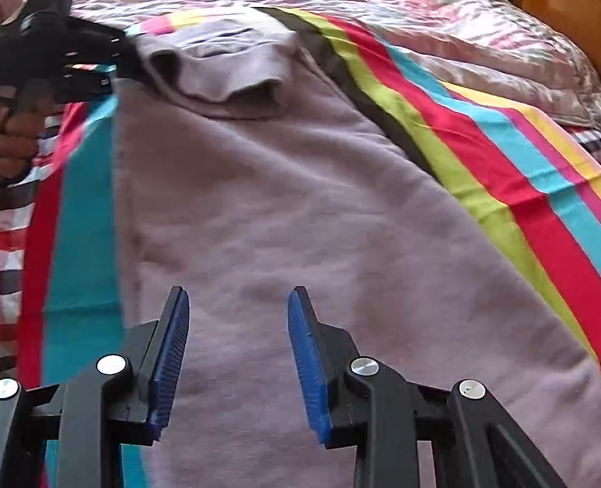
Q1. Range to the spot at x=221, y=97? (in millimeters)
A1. 247 mm.

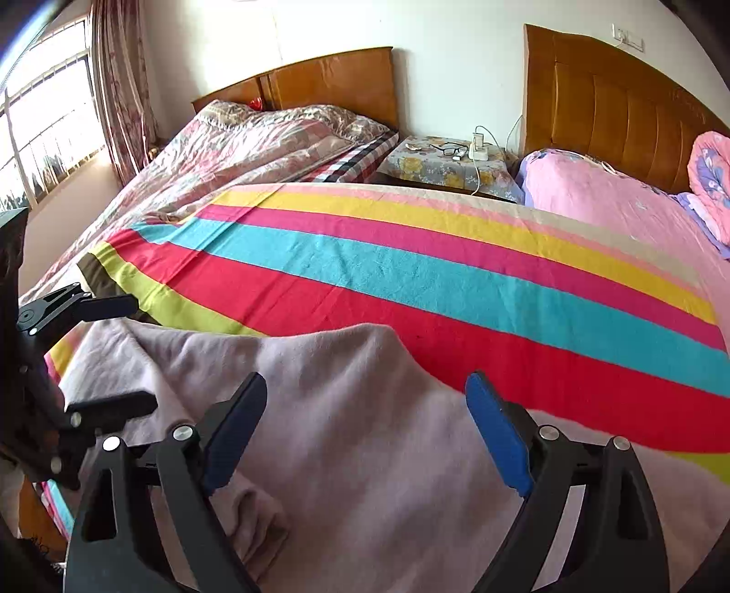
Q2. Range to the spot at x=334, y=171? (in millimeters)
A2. 907 mm.

